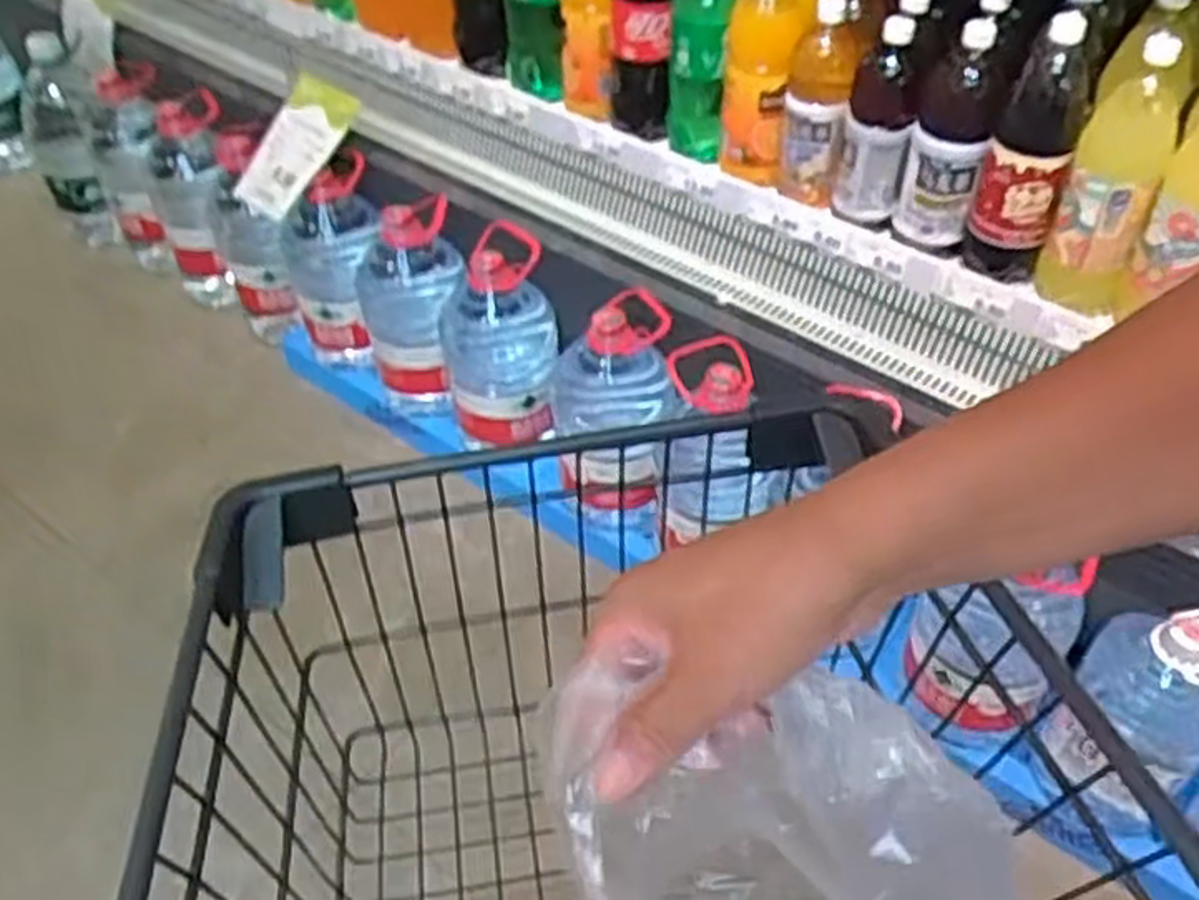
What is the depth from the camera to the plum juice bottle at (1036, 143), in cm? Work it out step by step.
Opposite edges: (1078, 8), (990, 277)
Actual size parallel to the image plane ≈ 29.8 cm
Apparent size = √((1078 - 990)² + (277 - 8)²) = 283 px
Focal length ≈ 1090 px
Depth = focal length · actual size / apparent size = 1090 · 29.8 / 283 = 114.8 cm
